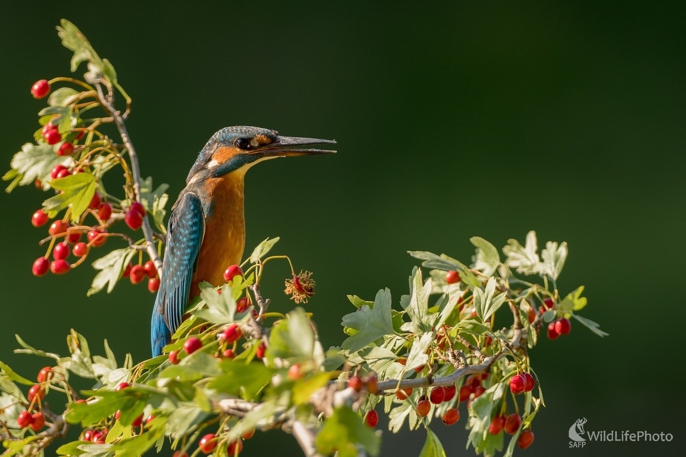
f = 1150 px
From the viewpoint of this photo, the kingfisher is 55cm away.
